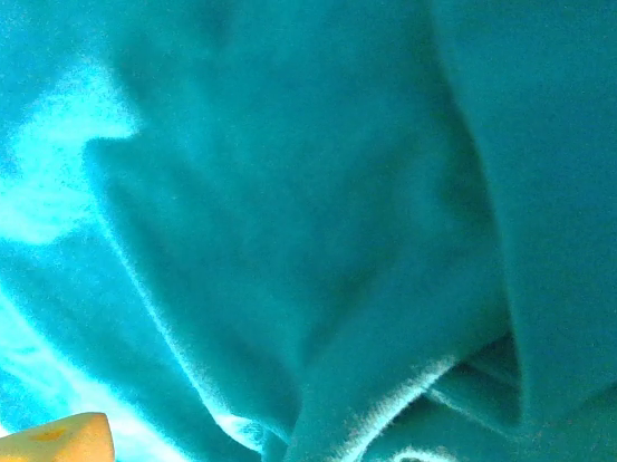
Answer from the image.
* **TCP lateral offset to the teal t-shirt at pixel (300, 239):** right by 0.6 cm
* **the teal t-shirt distance from lens:** 8.2 cm
* **fingers-to-teal t-shirt vertical offset, tool frame:** up by 4.1 cm
